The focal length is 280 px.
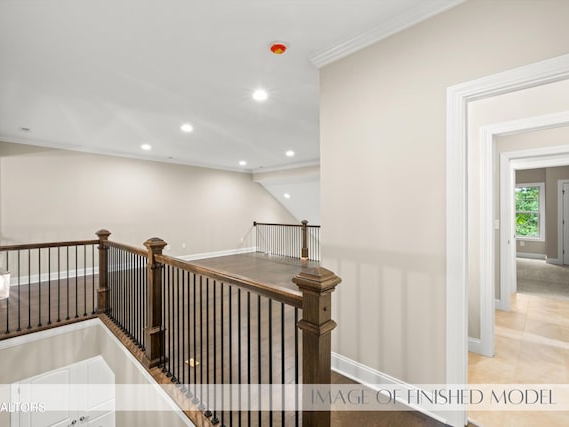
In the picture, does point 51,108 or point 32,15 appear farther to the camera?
point 51,108

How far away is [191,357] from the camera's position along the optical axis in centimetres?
246

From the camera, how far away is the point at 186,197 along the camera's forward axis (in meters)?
6.78

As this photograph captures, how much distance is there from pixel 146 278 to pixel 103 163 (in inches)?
160

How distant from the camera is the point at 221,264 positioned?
21.1ft

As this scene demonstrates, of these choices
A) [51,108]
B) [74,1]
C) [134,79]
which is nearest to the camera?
[74,1]

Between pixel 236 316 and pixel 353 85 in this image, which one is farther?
pixel 236 316

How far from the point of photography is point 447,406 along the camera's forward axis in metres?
1.74

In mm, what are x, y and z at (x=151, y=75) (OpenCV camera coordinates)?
(-1255, -1297, 2574)

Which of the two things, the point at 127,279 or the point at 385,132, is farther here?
the point at 127,279

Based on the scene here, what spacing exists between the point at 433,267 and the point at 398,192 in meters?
0.54

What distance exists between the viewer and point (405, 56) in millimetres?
1929

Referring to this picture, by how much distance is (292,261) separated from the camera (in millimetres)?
6870

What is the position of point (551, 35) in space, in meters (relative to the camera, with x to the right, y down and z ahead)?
(1.34, -0.89, 1.45)

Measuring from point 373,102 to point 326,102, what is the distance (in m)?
0.44

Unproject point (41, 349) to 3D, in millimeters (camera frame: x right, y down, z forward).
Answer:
(-2740, 1532, 3035)

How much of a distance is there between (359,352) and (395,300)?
53 centimetres

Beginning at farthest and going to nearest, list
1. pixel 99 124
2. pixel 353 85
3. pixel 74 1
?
pixel 99 124, pixel 353 85, pixel 74 1

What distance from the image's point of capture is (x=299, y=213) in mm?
9132

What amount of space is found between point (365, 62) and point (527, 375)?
283cm

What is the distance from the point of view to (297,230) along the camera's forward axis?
805 centimetres

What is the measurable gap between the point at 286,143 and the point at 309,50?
9.72 feet

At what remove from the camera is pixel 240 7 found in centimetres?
175
